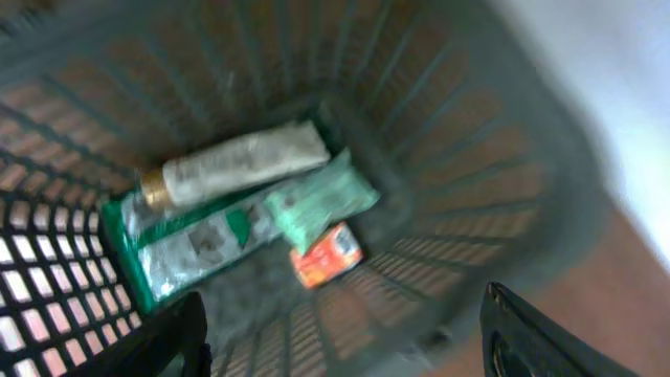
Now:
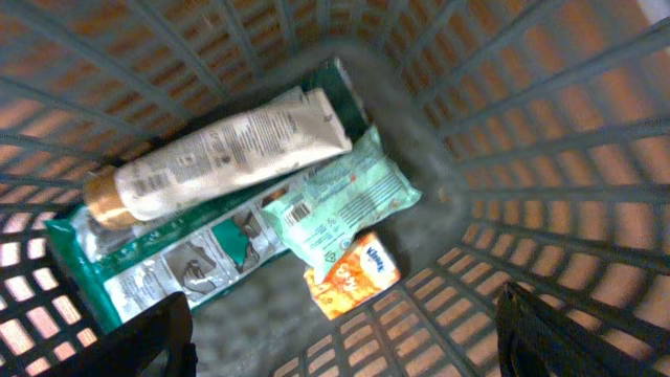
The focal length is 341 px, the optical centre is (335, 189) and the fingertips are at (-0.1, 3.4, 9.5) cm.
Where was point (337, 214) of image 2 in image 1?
[316, 205]
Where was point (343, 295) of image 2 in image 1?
[319, 268]
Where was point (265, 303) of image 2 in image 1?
[258, 277]
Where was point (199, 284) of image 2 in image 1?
[211, 255]
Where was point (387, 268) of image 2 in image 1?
[352, 249]
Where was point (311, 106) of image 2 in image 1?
[303, 130]
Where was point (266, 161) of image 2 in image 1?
[269, 164]
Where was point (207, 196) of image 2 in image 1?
[224, 187]
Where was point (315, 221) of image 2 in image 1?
[300, 208]
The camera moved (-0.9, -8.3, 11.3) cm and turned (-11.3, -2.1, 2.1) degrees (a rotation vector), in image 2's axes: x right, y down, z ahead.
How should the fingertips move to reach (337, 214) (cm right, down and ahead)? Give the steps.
Match in image 1: (316, 205)
Lens distortion: small
With the camera's turn undone = (316, 205) rotated by (11.3, 2.1, -2.1) degrees = (328, 138)
Shift in y = 138 - 214 = -76 px
Pixels from centre = 138 - 189 = -51 px
Depth = (focal length * move down - pixels from centre * move ahead) / shift = (341 * (-8.3) - (-51) * 11.3) / (-76) = (-2830.3 - (-576.3)) / (-76) = -2254 / (-76) = 29.7 cm
Right of the camera = (x - centre x) * depth / focal length = (337 - 335) * 29.7 / 341 = 0.2 cm
Down from the camera = (y - centre y) * depth / focal length = (214 - 189) * 29.7 / 341 = 2.2 cm
From the fingertips = (right, down, depth) - fingertips = (0.2, 2.2, 29.7) - (-0.1, 3.4, 9.5) = (0.3, -1.2, 20.2) cm
Between the fingers? no
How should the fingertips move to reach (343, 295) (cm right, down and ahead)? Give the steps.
Match in image 1: (319, 268)
Lens distortion: small
With the camera's turn undone = (319, 268) rotated by (11.3, 2.1, -2.1) degrees = (333, 200)
Shift in y = 200 - 295 = -95 px
Pixels from centre = 200 - 189 = 11 px
Depth = (focal length * move down - pixels from centre * move ahead) / shift = (341 * (-8.3) - 11 * 11.3) / (-95) = (-2830.3 - 124.3) / (-95) = -2954.6 / (-95) = 31.1 cm
Right of the camera = (x - centre x) * depth / focal length = (343 - 335) * 31.1 / 341 = 0.7 cm
Down from the camera = (y - centre y) * depth / focal length = (295 - 189) * 31.1 / 341 = 9.7 cm
From the fingertips = (right, down, depth) - fingertips = (0.7, 9.7, 31.1) - (-0.1, 3.4, 9.5) = (0.8, 6.3, 21.6) cm
Between the fingers? no
